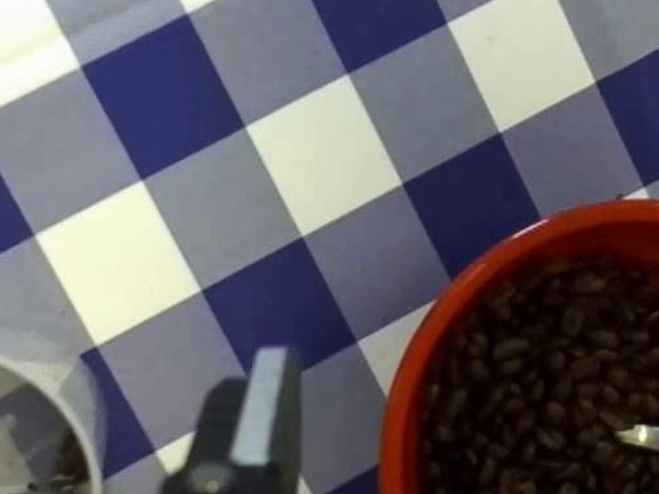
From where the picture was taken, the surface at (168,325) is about 340 mm away.
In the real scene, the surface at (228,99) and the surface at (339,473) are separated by 141 mm, point to point.
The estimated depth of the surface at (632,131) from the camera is 349 mm.
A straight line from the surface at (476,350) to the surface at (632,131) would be 103 mm long.
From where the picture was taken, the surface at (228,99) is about 338 mm away.
